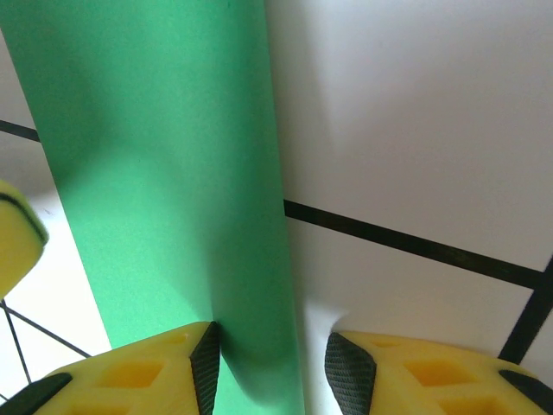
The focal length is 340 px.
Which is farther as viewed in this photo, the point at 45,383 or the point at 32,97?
the point at 32,97

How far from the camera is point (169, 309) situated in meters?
0.104

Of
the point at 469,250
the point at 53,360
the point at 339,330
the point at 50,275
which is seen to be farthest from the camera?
the point at 53,360

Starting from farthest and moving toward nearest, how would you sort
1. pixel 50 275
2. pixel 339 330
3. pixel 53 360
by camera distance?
pixel 53 360 → pixel 50 275 → pixel 339 330

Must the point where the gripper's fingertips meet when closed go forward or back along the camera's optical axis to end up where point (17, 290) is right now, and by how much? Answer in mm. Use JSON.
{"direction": "forward", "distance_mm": 62}

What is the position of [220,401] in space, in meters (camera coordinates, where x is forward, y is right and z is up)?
(0.113, -0.018, -0.063)

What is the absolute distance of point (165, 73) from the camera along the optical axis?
6.9cm

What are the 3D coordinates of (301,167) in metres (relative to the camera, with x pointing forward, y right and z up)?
(0.069, 0.005, 0.009)

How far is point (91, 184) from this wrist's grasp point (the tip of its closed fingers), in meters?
0.071

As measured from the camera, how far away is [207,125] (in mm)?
69

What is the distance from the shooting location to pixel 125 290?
11.5 centimetres

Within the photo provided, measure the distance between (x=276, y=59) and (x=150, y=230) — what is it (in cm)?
5.8

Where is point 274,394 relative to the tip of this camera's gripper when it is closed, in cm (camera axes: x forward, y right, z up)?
(0.2, -0.3, -1.7)

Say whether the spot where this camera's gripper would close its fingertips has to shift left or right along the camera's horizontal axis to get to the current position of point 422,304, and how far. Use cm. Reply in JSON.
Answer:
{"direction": "right", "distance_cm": 2.8}

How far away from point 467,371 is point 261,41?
72 millimetres

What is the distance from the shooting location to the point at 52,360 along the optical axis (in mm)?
170

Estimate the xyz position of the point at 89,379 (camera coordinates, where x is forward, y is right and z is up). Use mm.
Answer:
(63, -35, -31)

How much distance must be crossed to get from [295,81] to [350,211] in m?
0.027

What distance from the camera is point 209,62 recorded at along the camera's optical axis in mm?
63

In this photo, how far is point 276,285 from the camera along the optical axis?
0.079 meters

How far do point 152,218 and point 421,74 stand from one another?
0.072 m

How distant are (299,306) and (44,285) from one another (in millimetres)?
118

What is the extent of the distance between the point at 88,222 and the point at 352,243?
0.085 meters

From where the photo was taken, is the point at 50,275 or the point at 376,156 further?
the point at 50,275

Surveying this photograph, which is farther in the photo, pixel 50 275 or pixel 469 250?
pixel 50 275

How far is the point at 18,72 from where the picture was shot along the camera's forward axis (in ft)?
0.313

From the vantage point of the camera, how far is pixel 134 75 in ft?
0.246
